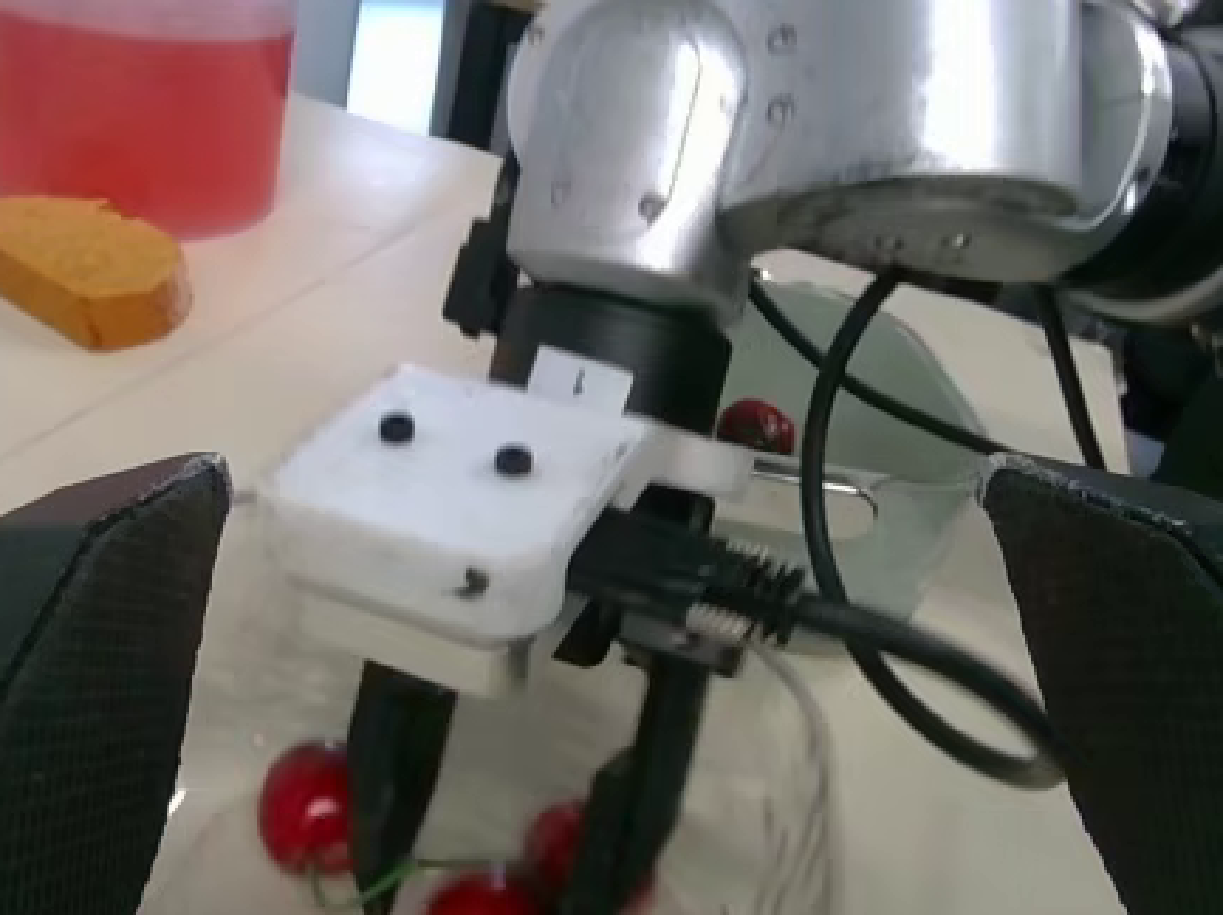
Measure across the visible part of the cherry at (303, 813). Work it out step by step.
Actual span ~ 2.8 cm
Opposite edges: (301, 744), (305, 871)
Span in the image = sqrt((305 - 301)**2 + (871 - 744)**2) = 127 px
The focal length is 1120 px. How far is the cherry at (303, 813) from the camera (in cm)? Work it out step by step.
Distance = focal length * actual span / span in the image = 1120 * 2.8 / 127 = 24.7 cm
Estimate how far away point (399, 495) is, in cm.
16.0
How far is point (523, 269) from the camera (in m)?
0.223
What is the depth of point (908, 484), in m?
0.317
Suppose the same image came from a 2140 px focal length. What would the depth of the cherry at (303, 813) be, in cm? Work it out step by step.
Distance = focal length * actual span / span in the image = 2140 * 2.8 / 127 = 47.2 cm
